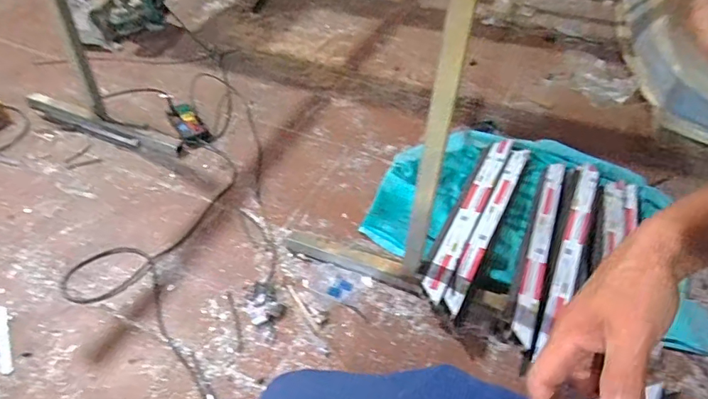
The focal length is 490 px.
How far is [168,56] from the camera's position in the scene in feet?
6.41

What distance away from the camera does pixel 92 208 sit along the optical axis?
4.442ft

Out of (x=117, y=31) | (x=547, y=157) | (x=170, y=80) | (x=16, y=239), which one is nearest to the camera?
(x=16, y=239)

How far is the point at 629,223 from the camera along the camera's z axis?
4.172ft

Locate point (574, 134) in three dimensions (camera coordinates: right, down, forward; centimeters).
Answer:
(74.5, -22.0, 168.1)

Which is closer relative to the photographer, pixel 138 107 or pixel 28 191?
pixel 28 191

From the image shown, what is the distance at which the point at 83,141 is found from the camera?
1567 mm

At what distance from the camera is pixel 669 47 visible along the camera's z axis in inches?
61.12

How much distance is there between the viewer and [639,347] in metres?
0.32

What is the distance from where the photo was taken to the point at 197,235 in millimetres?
1303

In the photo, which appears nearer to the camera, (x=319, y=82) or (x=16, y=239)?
(x=16, y=239)

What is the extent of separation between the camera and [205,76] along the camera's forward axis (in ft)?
5.62

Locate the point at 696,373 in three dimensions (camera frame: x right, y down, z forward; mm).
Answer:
(734, 374, 1045)

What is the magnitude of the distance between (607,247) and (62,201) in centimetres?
145.8

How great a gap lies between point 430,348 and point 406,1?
6.315 feet

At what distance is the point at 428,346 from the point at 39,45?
1.95m

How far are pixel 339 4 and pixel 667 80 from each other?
153.7 cm

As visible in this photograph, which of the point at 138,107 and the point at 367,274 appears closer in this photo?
the point at 367,274

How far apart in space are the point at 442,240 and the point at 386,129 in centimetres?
58.5

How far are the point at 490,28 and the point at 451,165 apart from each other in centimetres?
106.1

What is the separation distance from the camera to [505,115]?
176.5 centimetres

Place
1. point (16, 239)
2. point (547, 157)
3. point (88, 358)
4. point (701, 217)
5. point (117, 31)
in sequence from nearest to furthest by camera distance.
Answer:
point (701, 217), point (88, 358), point (16, 239), point (547, 157), point (117, 31)

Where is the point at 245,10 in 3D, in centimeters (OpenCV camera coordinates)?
(-50.4, -87.4, 228.6)
